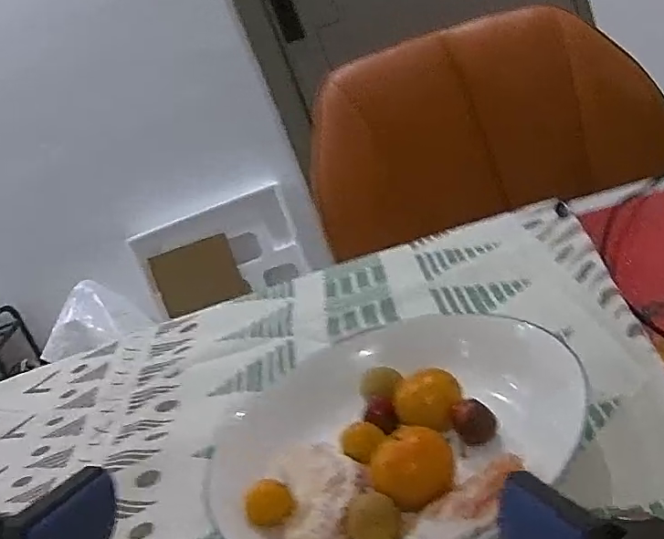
camera depth of the orange upholstered chair at [495, 123]: 85.5 centimeters
camera range to the small orange kumquat-like fruit at [268, 502]: 33.3 centimeters
distance between the orange upholstered chair at [495, 123] and the small orange kumquat-like fruit at [268, 502]: 65.4 centimeters
pixel [279, 320] depth (from camera): 57.5 centimeters
pixel [260, 461] depth value: 37.5 centimeters
point-to-point distance pixel [145, 503]–pixel [279, 320]: 21.2 centimeters
viewer distance to pixel [458, 403]: 34.9 centimeters
